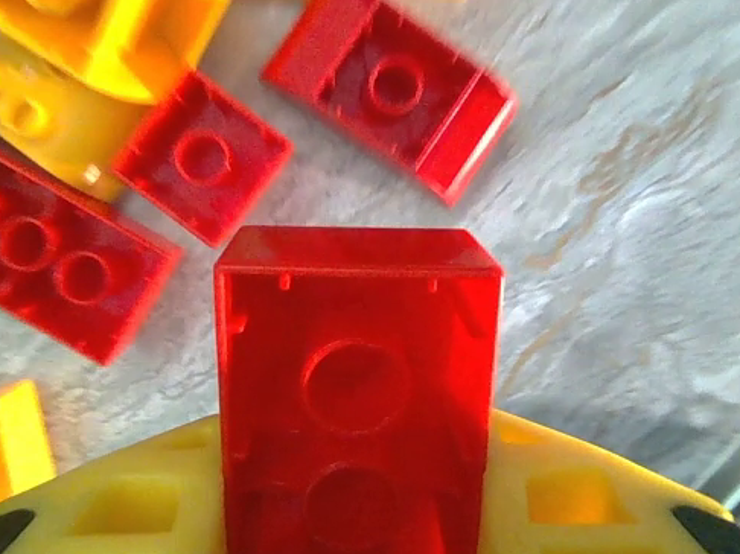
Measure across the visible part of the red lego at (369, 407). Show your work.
Actual span ≈ 2.8 cm
Endpoints: (221, 407), (489, 407)
Span in the image = 489 - 221 = 268 px
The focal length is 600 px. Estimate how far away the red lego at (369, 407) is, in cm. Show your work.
Distance = focal length × actual span / span in the image = 600 × 2.8 / 268 = 6.3 cm
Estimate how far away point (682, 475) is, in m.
0.177
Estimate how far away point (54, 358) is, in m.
0.164
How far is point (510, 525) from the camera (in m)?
0.060
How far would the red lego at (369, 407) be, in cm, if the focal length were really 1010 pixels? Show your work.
Distance = focal length × actual span / span in the image = 1010 × 2.8 / 268 = 10.6 cm
